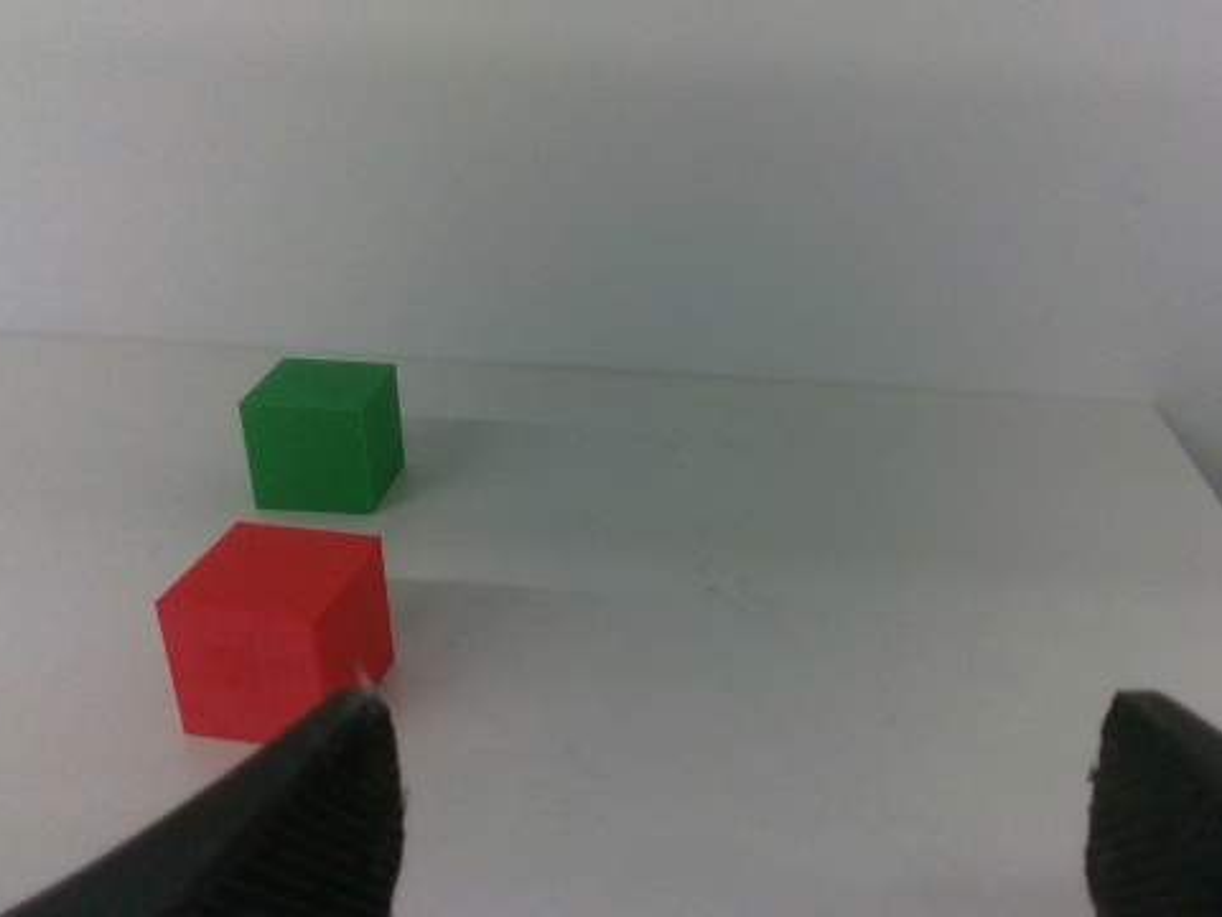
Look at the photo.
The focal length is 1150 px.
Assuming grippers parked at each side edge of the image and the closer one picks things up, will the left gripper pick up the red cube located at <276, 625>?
yes
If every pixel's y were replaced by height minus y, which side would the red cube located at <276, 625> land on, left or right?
left
